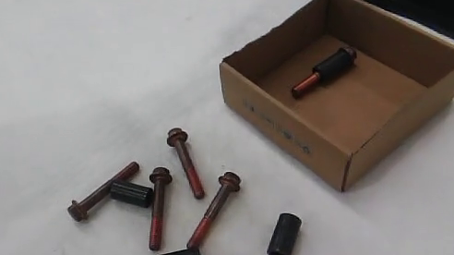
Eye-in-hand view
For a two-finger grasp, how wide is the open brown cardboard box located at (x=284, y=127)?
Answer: 15.9 cm.
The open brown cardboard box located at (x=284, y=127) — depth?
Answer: 38.0 cm.
